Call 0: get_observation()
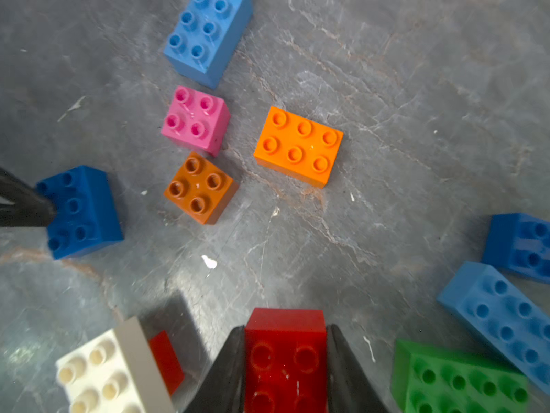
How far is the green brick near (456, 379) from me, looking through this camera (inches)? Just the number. 4.8
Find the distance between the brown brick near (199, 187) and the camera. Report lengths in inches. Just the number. 5.6
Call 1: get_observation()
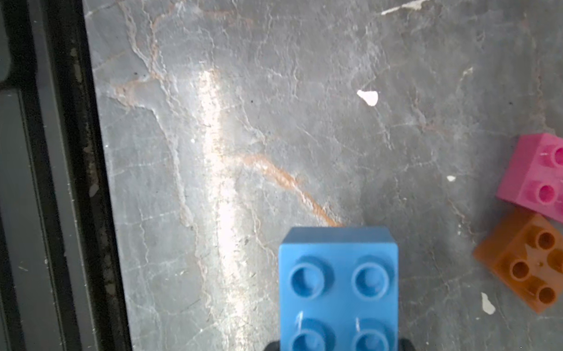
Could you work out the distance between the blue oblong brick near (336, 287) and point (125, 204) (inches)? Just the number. 5.3
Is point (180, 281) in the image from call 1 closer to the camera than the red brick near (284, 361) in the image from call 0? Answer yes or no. No
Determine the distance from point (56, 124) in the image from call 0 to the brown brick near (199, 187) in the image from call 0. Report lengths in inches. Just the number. 4.9
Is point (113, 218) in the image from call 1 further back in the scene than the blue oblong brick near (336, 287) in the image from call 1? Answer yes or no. Yes
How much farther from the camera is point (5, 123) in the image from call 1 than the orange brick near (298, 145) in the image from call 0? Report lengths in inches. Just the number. 1.6
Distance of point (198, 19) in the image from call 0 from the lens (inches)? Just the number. 6.0
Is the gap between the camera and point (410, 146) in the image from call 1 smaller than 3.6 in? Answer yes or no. No
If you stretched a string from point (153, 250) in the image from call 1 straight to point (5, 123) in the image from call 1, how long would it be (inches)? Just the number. 3.7
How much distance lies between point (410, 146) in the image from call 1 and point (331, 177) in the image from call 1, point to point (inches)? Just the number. 1.6
